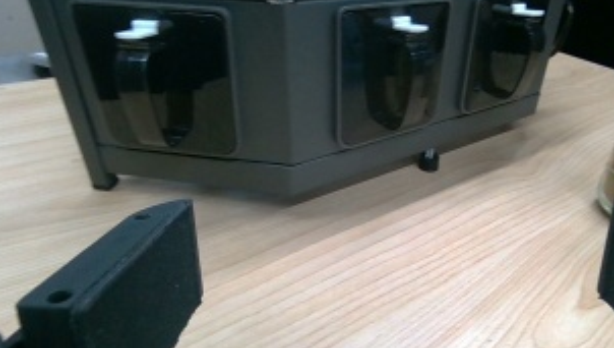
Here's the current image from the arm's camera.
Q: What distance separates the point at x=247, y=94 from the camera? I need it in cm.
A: 20.9 centimeters
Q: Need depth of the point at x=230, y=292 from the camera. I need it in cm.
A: 19.2 centimeters
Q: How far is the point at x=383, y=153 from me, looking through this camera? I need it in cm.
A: 25.3 centimeters
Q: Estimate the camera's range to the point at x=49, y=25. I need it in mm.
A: 215 millimeters
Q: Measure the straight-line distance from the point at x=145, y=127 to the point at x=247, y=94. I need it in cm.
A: 4.7 centimeters
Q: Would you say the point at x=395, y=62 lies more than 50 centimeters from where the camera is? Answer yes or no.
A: No
